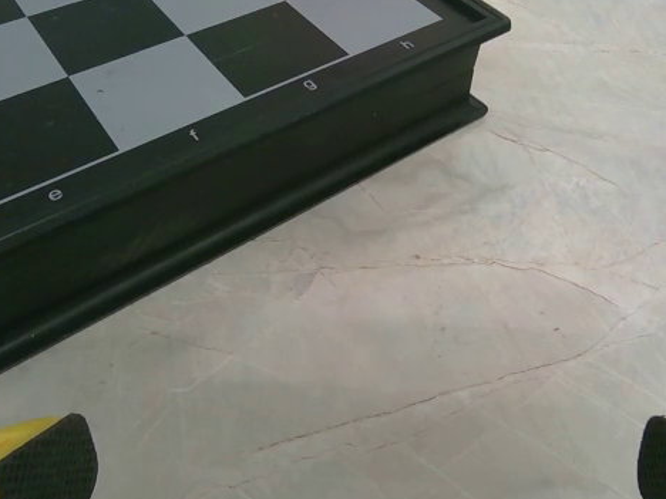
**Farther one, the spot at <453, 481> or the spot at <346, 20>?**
spot at <346, 20>

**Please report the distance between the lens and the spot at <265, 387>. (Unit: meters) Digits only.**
0.160

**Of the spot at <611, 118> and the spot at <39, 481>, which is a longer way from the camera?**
spot at <611, 118>

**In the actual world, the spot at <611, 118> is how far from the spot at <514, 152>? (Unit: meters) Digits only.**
0.051

